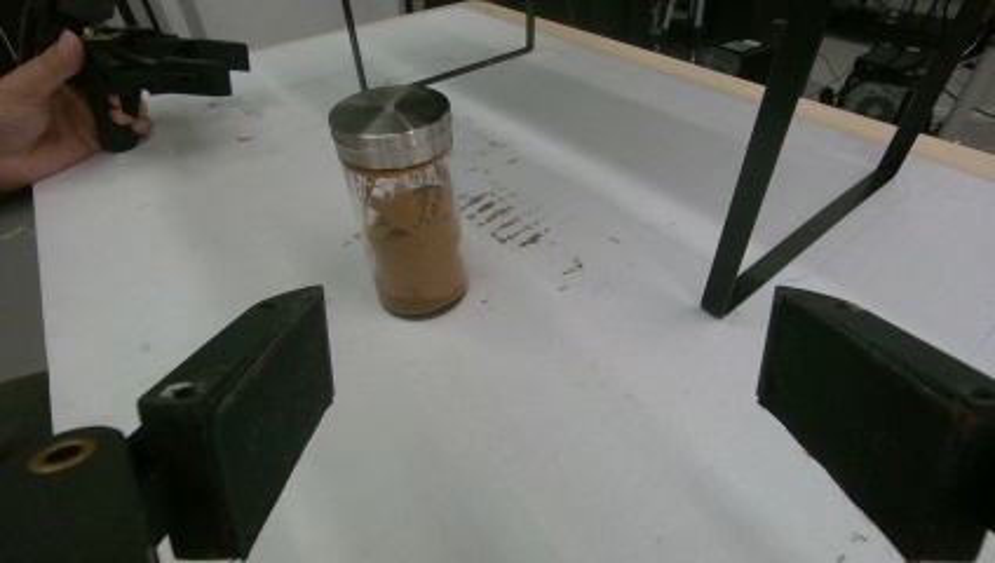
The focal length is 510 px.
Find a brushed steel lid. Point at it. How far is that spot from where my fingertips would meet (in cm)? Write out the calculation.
Where the fingertips would meet: at (536, 320), depth: about 11.2 cm
Brushed steel lid: at (388, 123), depth: about 19.4 cm
Forward = object depth - fingertip depth = 19.4 - 11.2 = 8.2 cm
Right of the fingertips: about -5.0 cm
Down from the fingertips: about -6.9 cm
Total distance = sqrt(forward^2 + right^2 + down^2) = sqrt(8.2^2 + (-5.0)^2 + (-6.9)^2) = 11.8 cm
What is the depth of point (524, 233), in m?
0.303
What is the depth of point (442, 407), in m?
0.216
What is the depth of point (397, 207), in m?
0.208
